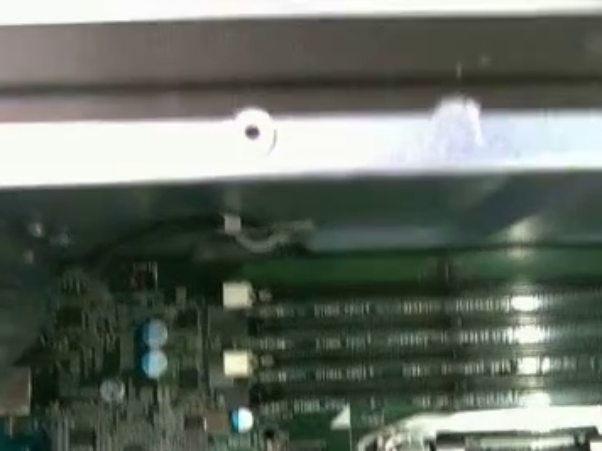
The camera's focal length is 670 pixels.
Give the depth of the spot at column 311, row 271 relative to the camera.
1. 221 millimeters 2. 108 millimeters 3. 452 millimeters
1
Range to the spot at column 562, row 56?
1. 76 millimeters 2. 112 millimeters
1
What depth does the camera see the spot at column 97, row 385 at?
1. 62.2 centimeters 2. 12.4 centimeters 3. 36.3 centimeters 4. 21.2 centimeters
4
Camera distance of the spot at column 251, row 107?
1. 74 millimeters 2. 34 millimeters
1
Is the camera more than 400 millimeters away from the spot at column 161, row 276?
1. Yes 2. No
2
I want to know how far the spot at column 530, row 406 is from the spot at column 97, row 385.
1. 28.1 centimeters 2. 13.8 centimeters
2
